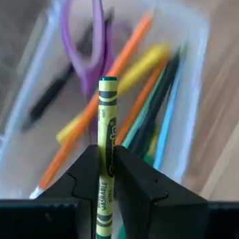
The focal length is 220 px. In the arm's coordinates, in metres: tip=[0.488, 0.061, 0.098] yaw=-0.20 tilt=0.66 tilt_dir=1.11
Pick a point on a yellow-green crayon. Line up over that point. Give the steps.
Yellow-green crayon: at (107, 142)
Spot straight below the gripper: (83, 168)
Error right in the picture ~ -0.005 m (as if seen from straight overhead; perspective puts the point's pixel right of the landing spot)
Error up in the picture ~ 0.005 m
Picture right, in the arm's axes = (cos(yaw), sin(yaw)) = (cos(-0.20), sin(-0.20)) = (0.980, -0.199)
Picture up, in the arm's axes = (-sin(yaw), cos(yaw)) = (0.199, 0.980)
Move = error right * picture right + error up * picture up = -0.005 * (0.980, -0.199) + 0.005 * (0.199, 0.980) = (-0.004, 0.006) m
New position = tip + move = (0.488, 0.061) + (-0.004, 0.006) = (0.484, 0.067) m
Length of the move = sqrt((-0.004)**2 + 0.006**2) = 0.007 m
Already lined up (within 0.02 m)? 0.007 < 0.02, so yes
